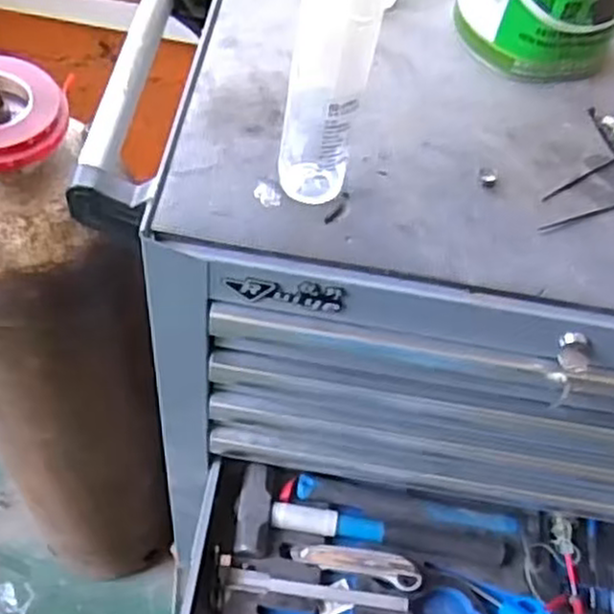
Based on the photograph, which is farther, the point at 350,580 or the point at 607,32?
the point at 350,580

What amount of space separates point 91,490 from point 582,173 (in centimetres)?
79.9

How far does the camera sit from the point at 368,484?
0.934 metres

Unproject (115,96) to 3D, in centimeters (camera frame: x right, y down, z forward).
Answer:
(-18.2, -19.4, 73.8)

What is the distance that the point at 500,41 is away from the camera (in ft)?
2.525

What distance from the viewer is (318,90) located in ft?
1.848

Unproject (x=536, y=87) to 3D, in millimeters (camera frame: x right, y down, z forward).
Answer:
(226, -211, 788)

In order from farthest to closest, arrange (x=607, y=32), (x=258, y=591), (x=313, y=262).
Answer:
(x=258, y=591), (x=607, y=32), (x=313, y=262)

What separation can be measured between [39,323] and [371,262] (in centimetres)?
37.4

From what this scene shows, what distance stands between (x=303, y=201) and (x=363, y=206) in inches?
2.00

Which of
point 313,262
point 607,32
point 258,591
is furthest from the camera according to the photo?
point 258,591

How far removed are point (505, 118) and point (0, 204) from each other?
0.486 metres

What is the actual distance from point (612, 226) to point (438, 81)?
0.723 ft

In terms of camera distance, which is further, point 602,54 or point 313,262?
point 602,54

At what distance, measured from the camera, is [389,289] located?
0.610 m

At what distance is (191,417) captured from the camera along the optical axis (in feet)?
2.668

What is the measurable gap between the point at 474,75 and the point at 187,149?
1.012ft

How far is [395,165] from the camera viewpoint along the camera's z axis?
2.241ft

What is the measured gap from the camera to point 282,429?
0.827 m

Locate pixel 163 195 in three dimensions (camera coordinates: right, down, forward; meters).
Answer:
(-0.118, -0.087, 0.625)

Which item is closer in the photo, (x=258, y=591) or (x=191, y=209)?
(x=191, y=209)

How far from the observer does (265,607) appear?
2.806ft

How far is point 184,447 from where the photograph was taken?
880mm
